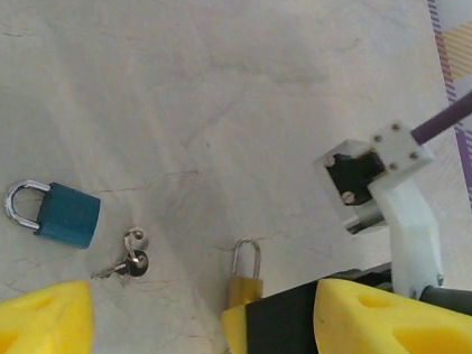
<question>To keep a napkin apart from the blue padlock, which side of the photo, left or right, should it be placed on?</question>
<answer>right</answer>
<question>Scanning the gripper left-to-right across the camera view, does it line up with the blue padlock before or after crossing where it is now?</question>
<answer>before</answer>
